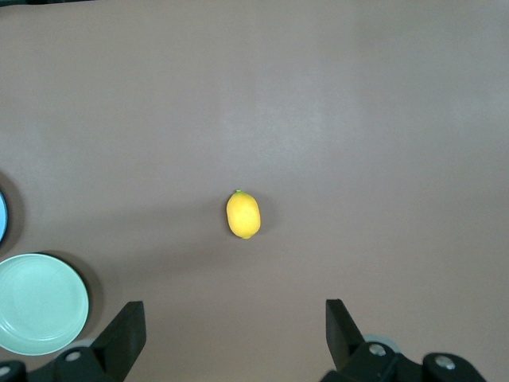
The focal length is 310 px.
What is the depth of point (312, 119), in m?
0.597
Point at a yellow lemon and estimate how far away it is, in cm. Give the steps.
Position in the image: (243, 215)
Endpoints: (239, 190), (246, 238)
Apparent size = √((246 - 239)² + (238 - 190)²) = 49 px
Physical size ≈ 9.0 cm
Depth = focal length · physical size / apparent size = 310 · 9.0 / 49 = 56.9 cm
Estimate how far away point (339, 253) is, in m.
0.625
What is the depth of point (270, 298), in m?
0.625
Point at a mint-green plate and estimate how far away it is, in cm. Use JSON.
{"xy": [40, 302], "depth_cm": 58.5}
